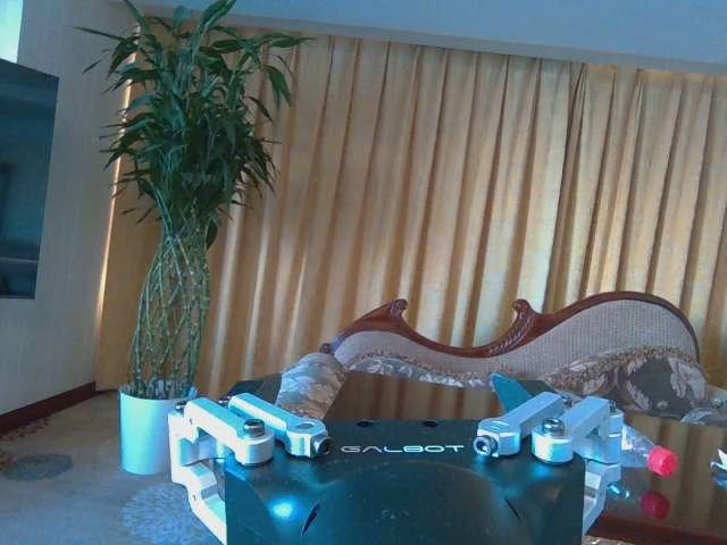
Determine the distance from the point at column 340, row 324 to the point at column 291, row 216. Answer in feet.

2.3

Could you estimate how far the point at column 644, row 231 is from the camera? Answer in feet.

8.4

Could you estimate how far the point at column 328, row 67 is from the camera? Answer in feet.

8.7

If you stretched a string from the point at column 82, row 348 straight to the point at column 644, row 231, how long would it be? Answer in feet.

11.0

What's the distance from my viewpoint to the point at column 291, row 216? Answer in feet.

8.8

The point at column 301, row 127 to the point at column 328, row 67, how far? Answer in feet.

1.3

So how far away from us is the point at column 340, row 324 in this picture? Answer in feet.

8.7

